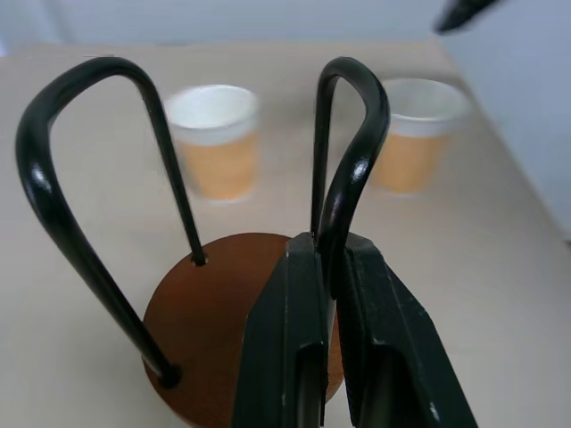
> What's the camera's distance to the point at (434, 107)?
29.1 cm.
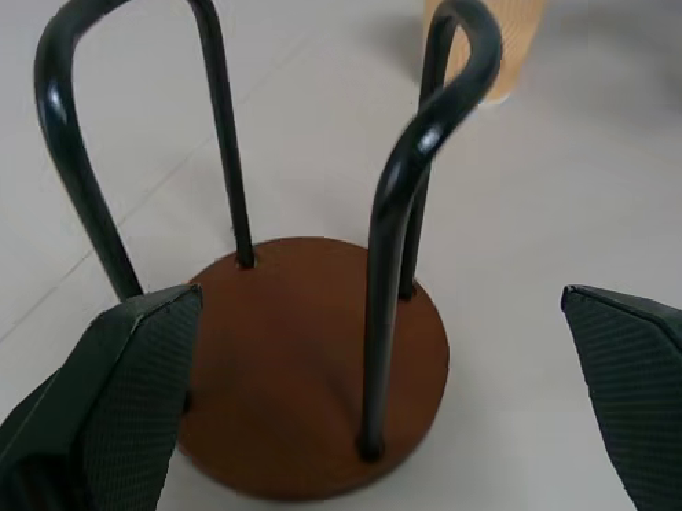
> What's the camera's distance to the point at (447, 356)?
18.8 cm.
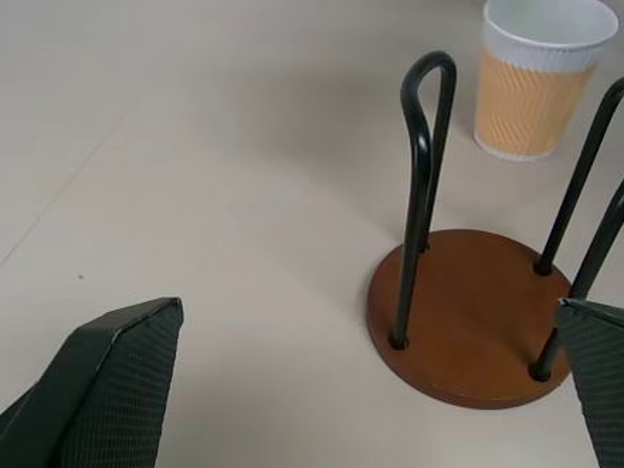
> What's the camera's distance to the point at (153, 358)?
8.9 cm.
